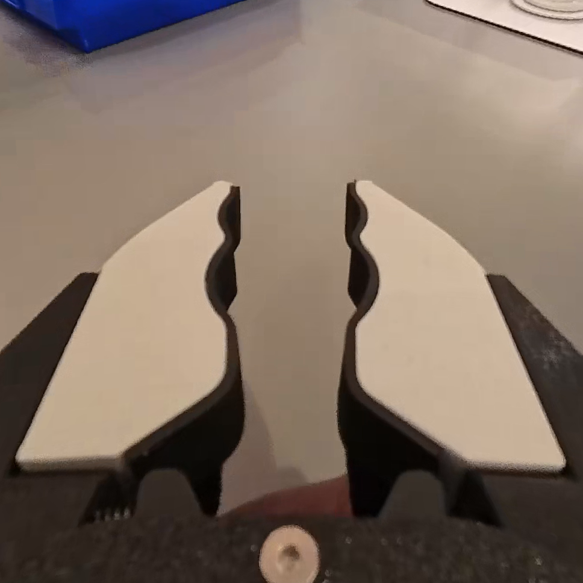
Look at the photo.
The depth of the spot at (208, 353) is 7.9 cm.
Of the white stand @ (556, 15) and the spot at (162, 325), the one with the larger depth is the white stand @ (556, 15).
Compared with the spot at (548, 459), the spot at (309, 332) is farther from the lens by 15.3 cm.
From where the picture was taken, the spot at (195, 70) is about 37.0 cm away.
